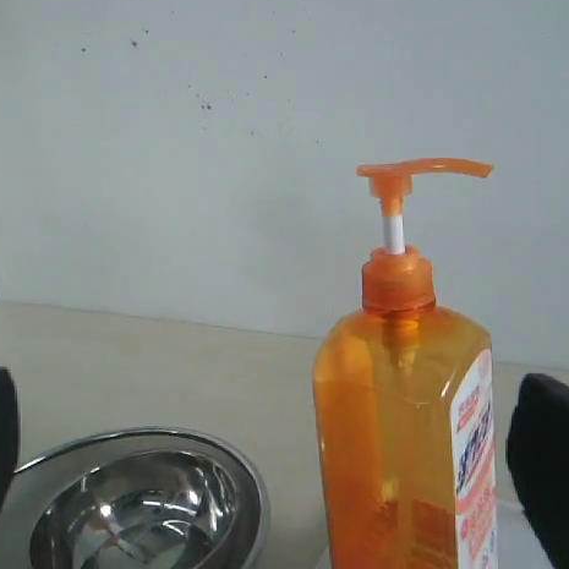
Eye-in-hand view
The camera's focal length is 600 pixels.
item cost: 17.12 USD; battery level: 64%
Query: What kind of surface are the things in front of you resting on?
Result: A pale, beige surface
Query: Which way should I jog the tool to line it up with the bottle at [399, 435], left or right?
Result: right
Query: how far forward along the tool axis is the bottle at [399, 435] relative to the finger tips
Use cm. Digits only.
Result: 13.3
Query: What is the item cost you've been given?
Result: 17.12 USD
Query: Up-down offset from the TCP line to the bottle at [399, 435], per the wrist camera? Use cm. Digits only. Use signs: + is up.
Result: -10.9
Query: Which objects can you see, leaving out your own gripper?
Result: A pump bottle and a metal bowl
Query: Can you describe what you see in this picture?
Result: An orange pump bottle stands next to a shiny metal bowl on a pale surface in front of a plain wall, with dark gripper tips at the left and right edges.
